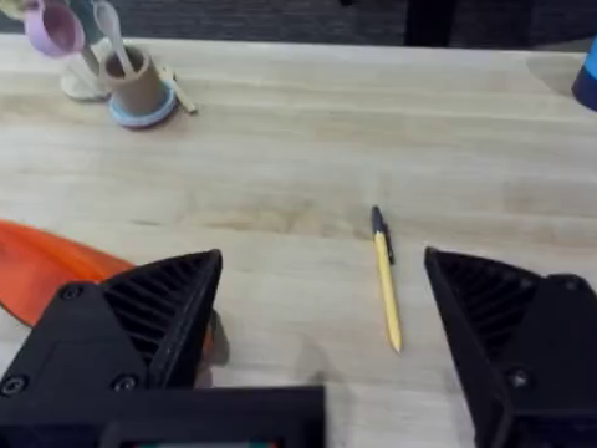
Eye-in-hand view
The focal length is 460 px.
Q1. What distance is the bag at pixel (32, 260) from the camera at (meters)?
A1. Roughly 0.370 m.

Q2. Work out how far the surface at (302, 245) is from the camera's viewpoint. Give it in meters.
A2. Roughly 0.448 m.

Q3. Which one is closer up, the surface at (8, 293) or the surface at (488, 182)?
A3. The surface at (8, 293).

Q4. As seen in the photo, which lies farther from the camera: the surface at (62, 208) or the surface at (230, 67)?
A4. The surface at (230, 67).

